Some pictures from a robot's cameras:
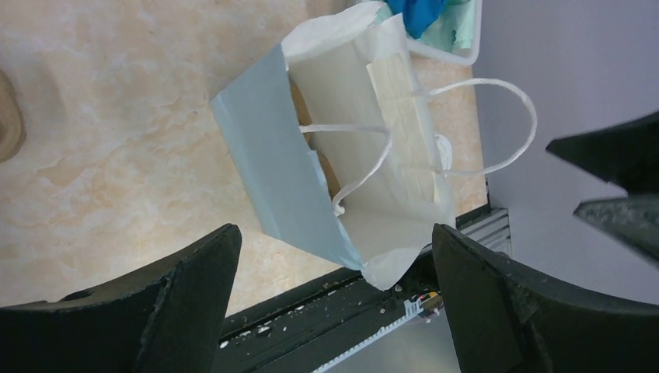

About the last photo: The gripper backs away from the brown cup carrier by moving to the right.
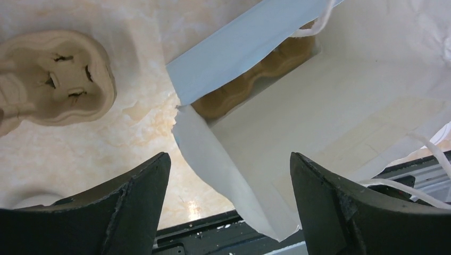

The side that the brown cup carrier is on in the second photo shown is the left.
